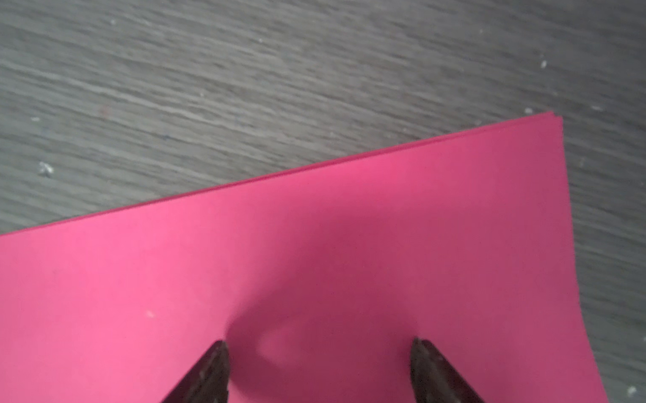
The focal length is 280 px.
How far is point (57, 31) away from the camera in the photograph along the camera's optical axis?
0.290ft

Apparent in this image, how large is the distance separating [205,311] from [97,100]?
72 mm

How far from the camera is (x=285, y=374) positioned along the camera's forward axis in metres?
0.095

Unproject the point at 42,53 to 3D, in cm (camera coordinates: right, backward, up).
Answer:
(-8.8, -8.9, 4.4)

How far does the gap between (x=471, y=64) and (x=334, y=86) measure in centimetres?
4.3

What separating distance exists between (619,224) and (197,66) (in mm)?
143

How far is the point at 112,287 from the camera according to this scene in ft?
0.311

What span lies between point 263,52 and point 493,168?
0.259 feet

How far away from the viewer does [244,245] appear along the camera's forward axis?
0.092 m

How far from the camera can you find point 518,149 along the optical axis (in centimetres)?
8.7

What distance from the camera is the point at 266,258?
0.092 meters

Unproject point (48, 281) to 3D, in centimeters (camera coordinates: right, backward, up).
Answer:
(-9.0, -9.5, -2.4)

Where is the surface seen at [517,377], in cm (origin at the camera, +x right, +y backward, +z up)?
(6.3, -9.2, -5.3)

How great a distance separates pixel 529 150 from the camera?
8.7 centimetres

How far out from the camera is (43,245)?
0.095 meters

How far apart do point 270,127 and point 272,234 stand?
0.104 feet

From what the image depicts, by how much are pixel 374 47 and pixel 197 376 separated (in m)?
0.103

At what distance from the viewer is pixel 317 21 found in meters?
0.086
